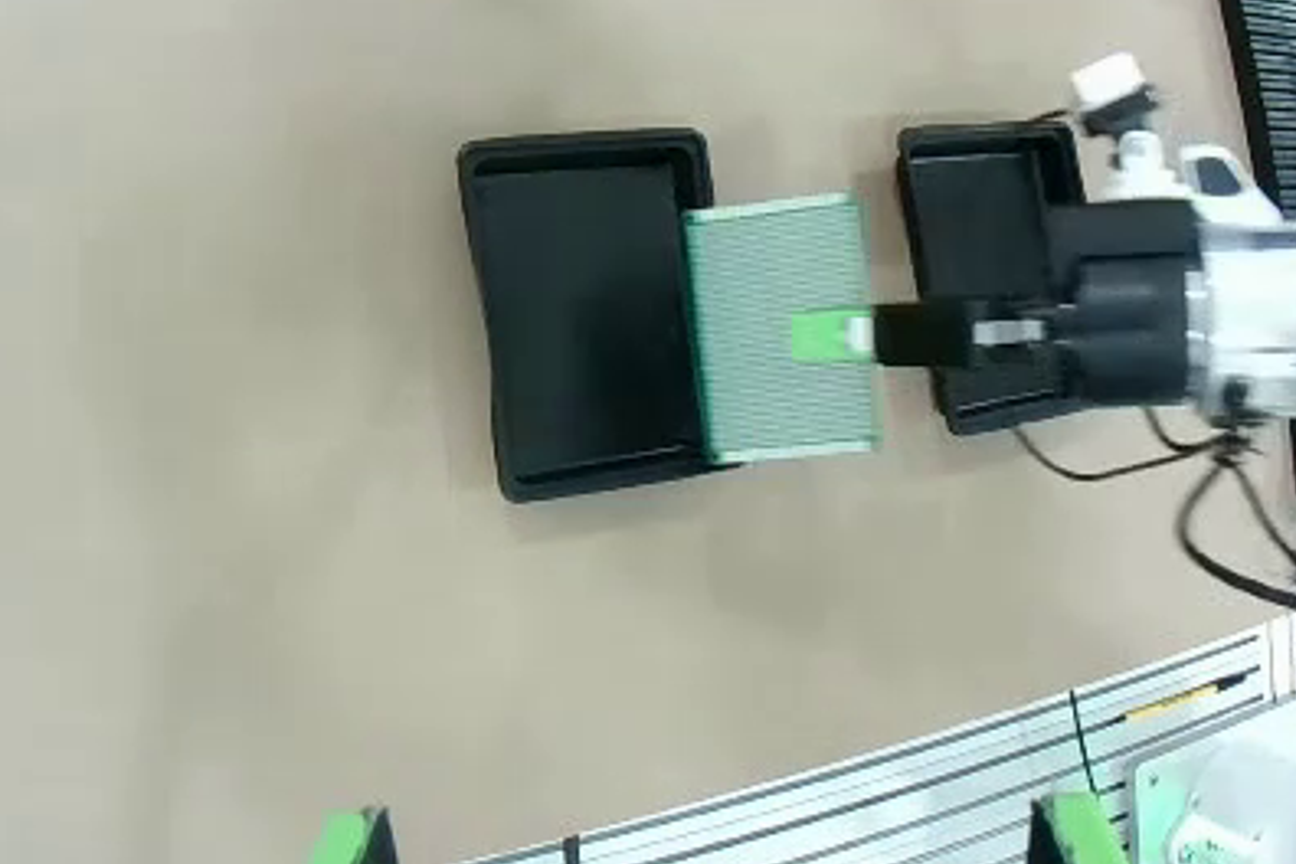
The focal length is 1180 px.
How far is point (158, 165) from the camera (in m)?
0.553
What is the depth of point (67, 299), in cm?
53.5
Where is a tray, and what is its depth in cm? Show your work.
Position in the image: (571, 217)
Opposite edges: (579, 135), (623, 486)
Size in the image = √((623 - 579)² + (486 - 135)²) = 354 px
Actual size ≈ 19.0 cm
Distance = focal length × actual size / size in the image = 1180 × 19.0 / 354 = 63.3 cm
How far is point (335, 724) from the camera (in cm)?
58.8
